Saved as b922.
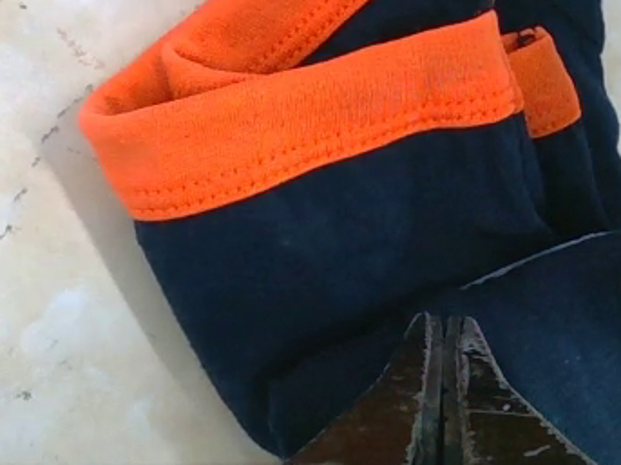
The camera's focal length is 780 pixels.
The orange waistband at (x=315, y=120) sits 13.7 centimeters from the camera.
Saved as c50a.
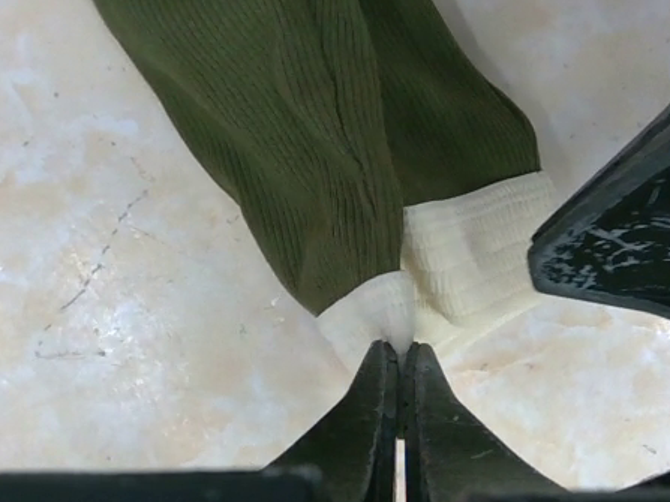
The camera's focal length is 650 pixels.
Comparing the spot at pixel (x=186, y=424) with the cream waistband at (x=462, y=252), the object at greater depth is the spot at pixel (x=186, y=424).
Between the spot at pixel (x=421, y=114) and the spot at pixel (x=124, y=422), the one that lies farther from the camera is the spot at pixel (x=124, y=422).
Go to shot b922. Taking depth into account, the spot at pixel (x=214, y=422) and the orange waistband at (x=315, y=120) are 6.3 centimeters apart.
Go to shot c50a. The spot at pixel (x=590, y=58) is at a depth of 20.0 centimeters.
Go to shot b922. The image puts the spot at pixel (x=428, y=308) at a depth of 15.0 centimeters.
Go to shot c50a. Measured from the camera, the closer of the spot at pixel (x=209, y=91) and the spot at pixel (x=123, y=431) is the spot at pixel (x=209, y=91).
